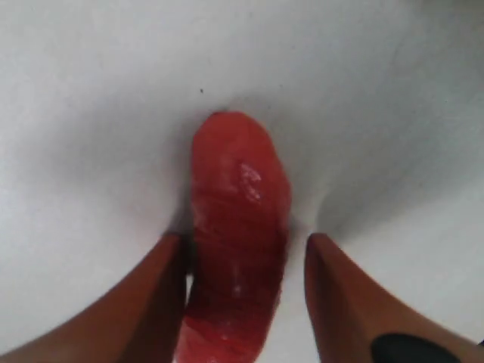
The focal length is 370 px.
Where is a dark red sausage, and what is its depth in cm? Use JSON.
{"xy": [240, 205], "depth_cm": 9.8}
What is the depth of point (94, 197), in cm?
11.5
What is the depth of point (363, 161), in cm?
12.5
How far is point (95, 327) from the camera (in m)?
0.07
